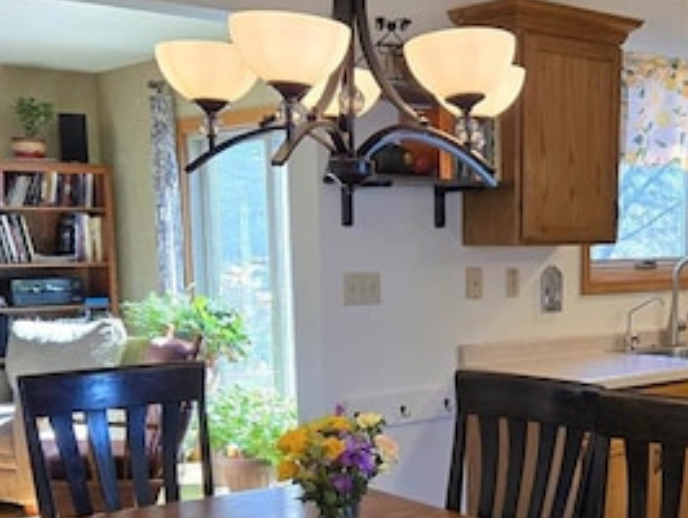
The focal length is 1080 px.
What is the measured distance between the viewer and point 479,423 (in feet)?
8.28

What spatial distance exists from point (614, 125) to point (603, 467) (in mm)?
2114

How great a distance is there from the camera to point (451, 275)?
3973mm

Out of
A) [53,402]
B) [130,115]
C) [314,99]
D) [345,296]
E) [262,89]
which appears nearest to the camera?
[314,99]

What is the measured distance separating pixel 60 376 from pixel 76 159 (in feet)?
16.3

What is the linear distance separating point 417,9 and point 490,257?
3.00ft

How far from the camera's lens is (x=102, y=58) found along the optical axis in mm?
7000

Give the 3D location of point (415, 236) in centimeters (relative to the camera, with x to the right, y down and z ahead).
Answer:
(26, -7, 388)

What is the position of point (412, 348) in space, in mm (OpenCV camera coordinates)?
(246, 320, 3868)

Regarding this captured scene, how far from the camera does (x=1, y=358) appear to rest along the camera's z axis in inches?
278

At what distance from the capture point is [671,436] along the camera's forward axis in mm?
2033

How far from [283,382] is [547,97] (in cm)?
281

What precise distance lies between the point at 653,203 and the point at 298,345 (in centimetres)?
193

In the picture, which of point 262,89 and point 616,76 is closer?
point 616,76

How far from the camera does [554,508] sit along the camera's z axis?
2246 millimetres

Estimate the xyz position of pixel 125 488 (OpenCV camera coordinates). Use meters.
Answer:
(-0.96, 1.02, 4.88)

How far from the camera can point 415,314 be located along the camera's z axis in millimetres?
3878

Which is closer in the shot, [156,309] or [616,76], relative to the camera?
[616,76]

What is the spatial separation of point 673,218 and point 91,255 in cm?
401

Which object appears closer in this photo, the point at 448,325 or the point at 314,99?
the point at 314,99

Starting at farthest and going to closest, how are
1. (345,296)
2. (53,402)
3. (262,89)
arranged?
(262,89) > (345,296) > (53,402)

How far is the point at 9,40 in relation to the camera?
643 centimetres

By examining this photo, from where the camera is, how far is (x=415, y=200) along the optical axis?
388cm
